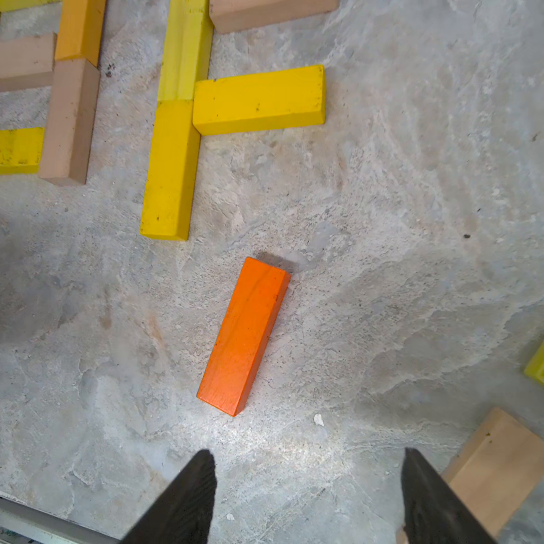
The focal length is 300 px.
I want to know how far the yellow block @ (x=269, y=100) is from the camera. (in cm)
20.2 centimeters

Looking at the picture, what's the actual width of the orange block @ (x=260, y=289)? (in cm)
3.1 centimeters

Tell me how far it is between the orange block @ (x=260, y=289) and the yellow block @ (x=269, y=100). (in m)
0.117 meters

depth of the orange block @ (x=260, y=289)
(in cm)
19.4 centimeters

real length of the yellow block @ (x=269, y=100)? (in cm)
9.2 centimeters

